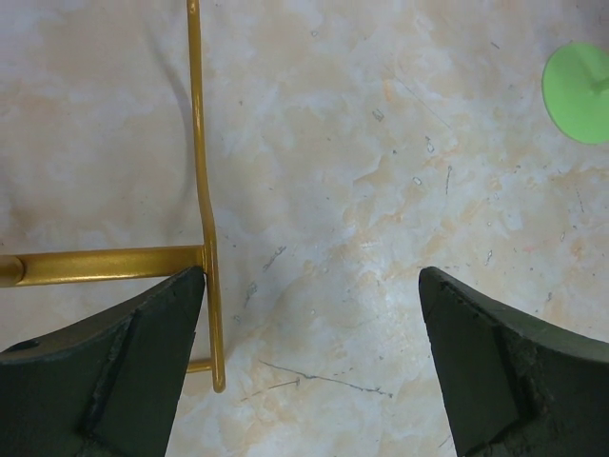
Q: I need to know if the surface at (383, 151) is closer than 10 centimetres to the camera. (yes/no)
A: No.
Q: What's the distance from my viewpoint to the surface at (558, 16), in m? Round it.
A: 0.27 metres.
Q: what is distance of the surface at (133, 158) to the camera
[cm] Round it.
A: 19 centimetres.
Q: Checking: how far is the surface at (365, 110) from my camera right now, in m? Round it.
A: 0.23 metres.
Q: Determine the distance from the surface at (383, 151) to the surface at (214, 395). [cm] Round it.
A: 17 centimetres.
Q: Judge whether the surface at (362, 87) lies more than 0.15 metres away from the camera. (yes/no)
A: Yes.
